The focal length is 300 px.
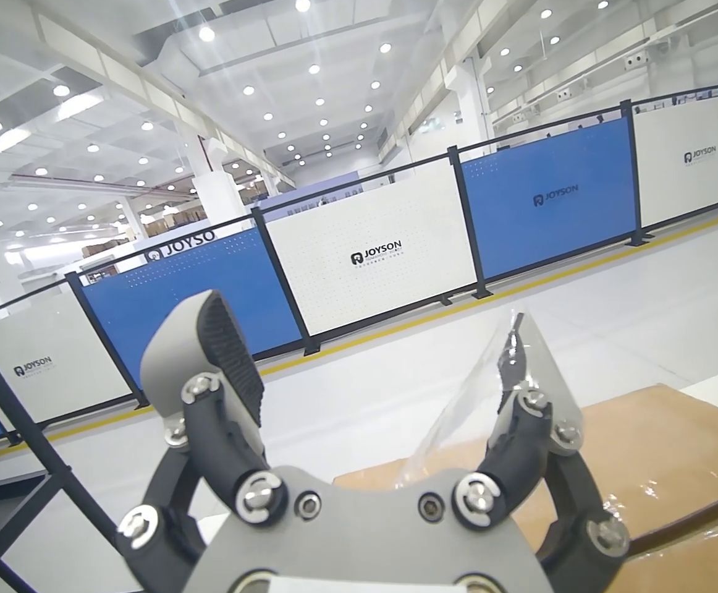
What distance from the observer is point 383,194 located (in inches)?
83.78

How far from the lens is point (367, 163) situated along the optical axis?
7180 millimetres

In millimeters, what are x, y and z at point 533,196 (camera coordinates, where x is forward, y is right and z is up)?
(2177, 1325, 763)

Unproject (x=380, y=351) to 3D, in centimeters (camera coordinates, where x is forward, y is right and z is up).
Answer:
(203.6, 15.6, -38.1)

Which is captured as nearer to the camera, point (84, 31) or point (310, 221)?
point (310, 221)

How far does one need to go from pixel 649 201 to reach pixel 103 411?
4926 mm

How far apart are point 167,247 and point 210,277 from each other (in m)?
0.443

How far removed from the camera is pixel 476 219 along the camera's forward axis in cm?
222.2

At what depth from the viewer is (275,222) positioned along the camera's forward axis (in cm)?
213.1

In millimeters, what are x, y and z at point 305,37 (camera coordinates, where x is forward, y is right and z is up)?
(5007, -948, 4521)

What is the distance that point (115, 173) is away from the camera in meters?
6.127

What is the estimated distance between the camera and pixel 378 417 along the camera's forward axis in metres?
1.451

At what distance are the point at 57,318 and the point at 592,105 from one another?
8474mm

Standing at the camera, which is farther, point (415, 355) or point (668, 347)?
point (415, 355)

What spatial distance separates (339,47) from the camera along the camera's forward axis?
17.600ft

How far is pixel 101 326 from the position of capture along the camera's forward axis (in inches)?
87.79

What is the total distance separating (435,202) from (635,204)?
1.662 meters

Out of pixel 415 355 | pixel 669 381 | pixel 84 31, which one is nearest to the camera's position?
pixel 669 381

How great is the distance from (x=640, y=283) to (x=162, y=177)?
8357 millimetres

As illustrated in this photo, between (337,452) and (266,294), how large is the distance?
1329 mm

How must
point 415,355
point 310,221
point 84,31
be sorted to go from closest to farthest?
point 415,355 → point 310,221 → point 84,31

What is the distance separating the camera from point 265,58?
5067 mm

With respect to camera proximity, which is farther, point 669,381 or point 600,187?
point 600,187
